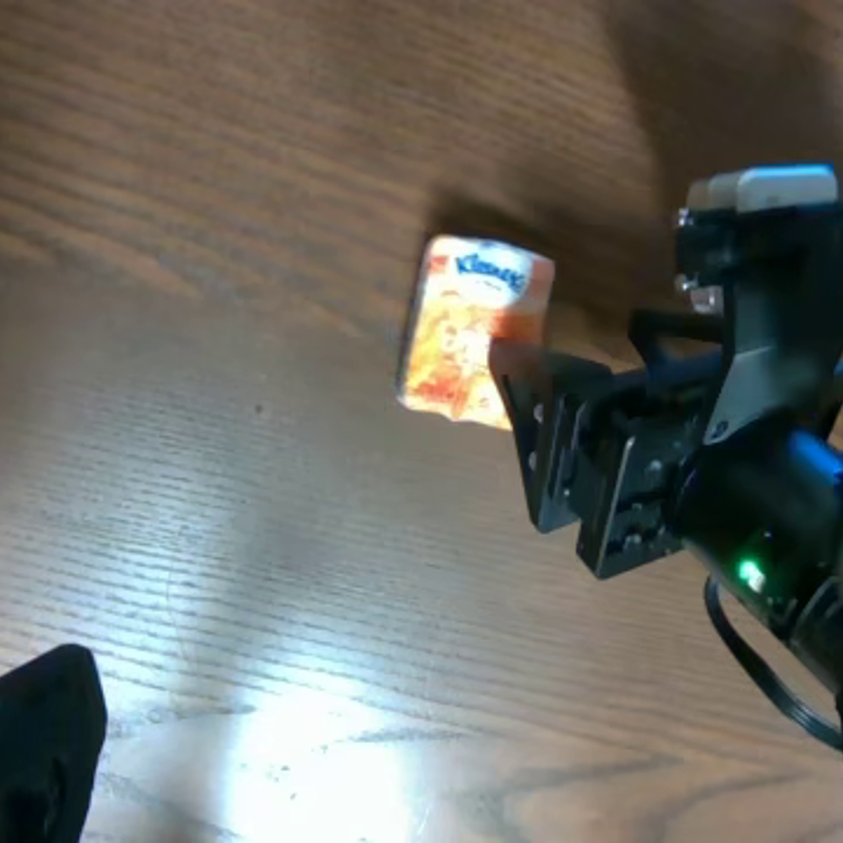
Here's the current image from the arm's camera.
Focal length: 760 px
[request] How far the fingers are from the orange packet?
[reply] 23.4 cm.
